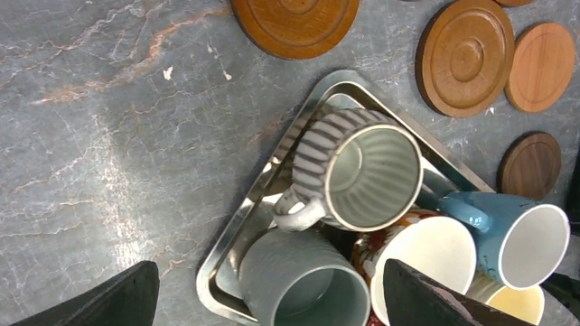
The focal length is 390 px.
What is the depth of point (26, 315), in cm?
33.1
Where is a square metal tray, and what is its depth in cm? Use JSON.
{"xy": [342, 91], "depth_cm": 35.4}
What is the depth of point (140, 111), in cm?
31.0
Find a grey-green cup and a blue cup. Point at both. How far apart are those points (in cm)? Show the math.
Grey-green cup: at (308, 317), depth: about 37.6 cm
Blue cup: at (521, 227), depth: about 34.6 cm
Gap in the image plane: about 20.7 cm
Depth gap = 37.6 - 34.6 = 3.0 cm
Total distance = sqrt(gap in the image plane^2 + depth gap^2) = sqrt(20.7^2 + 3.0^2) = 20.9 cm
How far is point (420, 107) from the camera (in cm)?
38.7
